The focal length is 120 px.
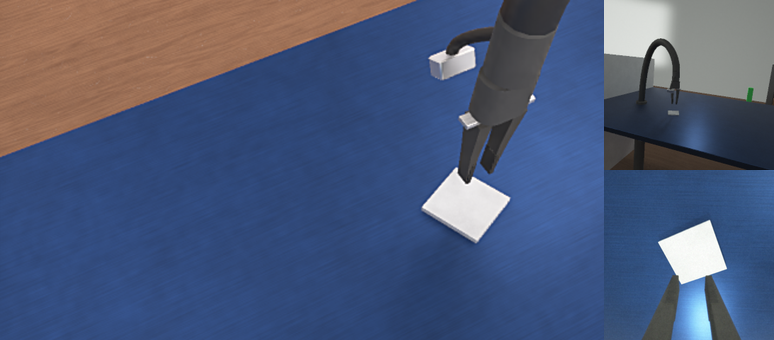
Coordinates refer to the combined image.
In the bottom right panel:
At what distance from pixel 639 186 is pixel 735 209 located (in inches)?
4.94

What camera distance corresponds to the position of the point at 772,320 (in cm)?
22.5

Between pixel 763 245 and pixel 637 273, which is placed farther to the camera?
pixel 637 273

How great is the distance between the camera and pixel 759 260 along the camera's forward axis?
17.9cm

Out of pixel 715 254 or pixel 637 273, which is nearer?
pixel 715 254

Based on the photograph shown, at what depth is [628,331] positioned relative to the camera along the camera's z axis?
0.262m

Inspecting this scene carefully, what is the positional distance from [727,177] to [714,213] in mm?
43

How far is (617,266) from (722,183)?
0.198 m

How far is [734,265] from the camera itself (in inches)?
7.29

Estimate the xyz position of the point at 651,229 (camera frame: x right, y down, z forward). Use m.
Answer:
(-0.054, -0.036, 0.173)

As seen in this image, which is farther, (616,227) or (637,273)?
(637,273)

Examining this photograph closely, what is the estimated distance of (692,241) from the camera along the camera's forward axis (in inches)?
6.62

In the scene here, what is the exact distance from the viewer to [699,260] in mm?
179

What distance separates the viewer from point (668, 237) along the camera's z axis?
17.0 cm

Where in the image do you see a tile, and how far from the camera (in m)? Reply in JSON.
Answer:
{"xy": [693, 252], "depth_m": 0.174}

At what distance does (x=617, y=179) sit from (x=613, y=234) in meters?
0.072

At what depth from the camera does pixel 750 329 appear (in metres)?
0.239

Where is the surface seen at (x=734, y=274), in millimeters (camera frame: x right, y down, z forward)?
(75, 32, 191)
